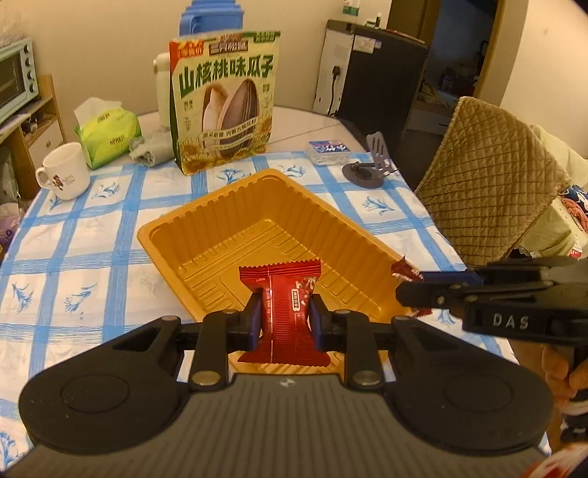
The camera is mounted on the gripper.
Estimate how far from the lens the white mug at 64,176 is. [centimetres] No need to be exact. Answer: 35
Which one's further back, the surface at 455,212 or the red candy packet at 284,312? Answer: surface at 455,212
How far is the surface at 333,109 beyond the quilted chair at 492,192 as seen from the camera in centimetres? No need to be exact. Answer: 28
